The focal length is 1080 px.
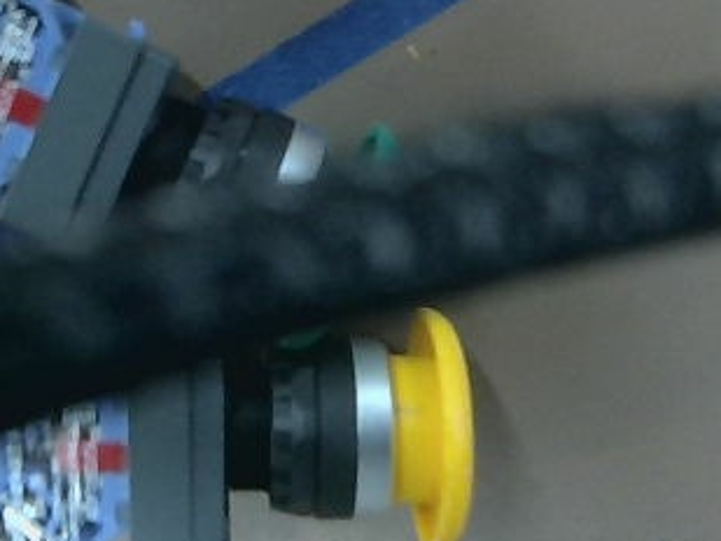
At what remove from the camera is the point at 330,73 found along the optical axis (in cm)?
19.0

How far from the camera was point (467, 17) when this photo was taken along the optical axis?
7.60 inches

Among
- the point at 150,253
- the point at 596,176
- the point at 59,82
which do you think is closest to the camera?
the point at 59,82

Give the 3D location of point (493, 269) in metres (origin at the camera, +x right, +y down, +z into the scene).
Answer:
(0.024, 0.000, 0.200)

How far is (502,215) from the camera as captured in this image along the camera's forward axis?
19.7 cm

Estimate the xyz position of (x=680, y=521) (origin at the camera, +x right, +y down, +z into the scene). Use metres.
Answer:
(0.061, 0.048, 0.222)

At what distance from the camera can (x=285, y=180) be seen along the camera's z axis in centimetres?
17.4

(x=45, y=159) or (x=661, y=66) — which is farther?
(x=661, y=66)

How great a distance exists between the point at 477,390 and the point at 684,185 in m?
0.053

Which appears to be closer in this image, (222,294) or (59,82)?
(59,82)

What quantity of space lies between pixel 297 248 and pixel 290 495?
40mm

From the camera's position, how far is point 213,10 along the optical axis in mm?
184

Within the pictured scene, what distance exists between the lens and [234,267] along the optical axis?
176 mm

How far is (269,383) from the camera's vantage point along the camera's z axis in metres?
0.174

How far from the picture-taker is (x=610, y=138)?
20.1 centimetres

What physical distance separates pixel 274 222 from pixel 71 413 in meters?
0.045

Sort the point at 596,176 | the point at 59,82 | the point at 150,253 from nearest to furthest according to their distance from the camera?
the point at 59,82 < the point at 150,253 < the point at 596,176

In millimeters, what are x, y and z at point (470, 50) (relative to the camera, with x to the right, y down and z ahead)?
(20, -39, 194)

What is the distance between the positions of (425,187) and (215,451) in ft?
0.198

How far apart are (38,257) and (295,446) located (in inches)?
2.05

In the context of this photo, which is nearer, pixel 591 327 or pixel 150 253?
pixel 150 253

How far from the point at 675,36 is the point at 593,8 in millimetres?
16

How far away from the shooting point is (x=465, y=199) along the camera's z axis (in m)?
0.195
